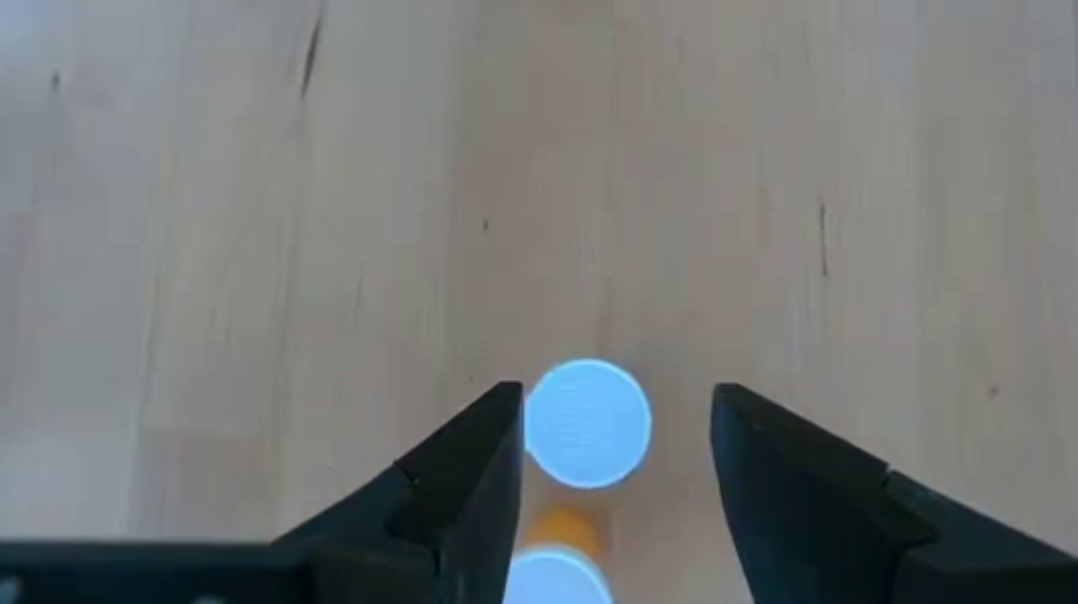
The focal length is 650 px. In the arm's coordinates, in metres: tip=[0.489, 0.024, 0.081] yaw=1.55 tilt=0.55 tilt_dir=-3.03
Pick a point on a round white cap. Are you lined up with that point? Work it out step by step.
Round white cap: pixel (589, 423)
Going straight down, the gripper lands at: (616, 421)
Error right in the image ≈ -0.005 m
Error up in the image ≈ 0.000 m
Image right, in the arm's axes = (cos(yaw), sin(yaw)) = (cos(1.55), sin(1.55)) = (0.021, 1.000)
Image up, in the arm's axes = (-sin(yaw), cos(yaw)) = (-1.000, 0.021)
Move = error right × image right + error up × image up = -0.005 × (0.021, 1.000) + 0.000 × (-1.000, 0.021) = (0.000, -0.005) m
New position = tip + move = (0.489, 0.024) + (0.000, -0.005) = (0.489, 0.019) m
Length of the move = √(0.000² + (-0.005)²) = 0.005 m
Lined up (within 0.02 m)? 0.005 < 0.02, so yes
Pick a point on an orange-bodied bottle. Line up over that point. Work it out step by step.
Orange-bodied bottle: pixel (559, 596)
Going straight down, the gripper lands at: (616, 421)
Error right in the image ≈ -0.011 m
Error up in the image ≈ -0.033 m
Image right, in the arm's axes = (cos(yaw), sin(yaw)) = (cos(1.55), sin(1.55)) = (0.021, 1.000)
Image up, in the arm's axes = (-sin(yaw), cos(yaw)) = (-1.000, 0.021)
Move = error right × image right + error up × image up = -0.011 × (0.021, 1.000) + (-0.033) × (-1.000, 0.021) = (0.033, -0.012) m
New position = tip + move = (0.489, 0.024) + (0.033, -0.012) = (0.522, 0.012) m
Length of the move = √(0.033² + (-0.012)²) = 0.035 m
Lined up to begin with (within 0.02 m)? 0.035 ≥ 0.02, so no
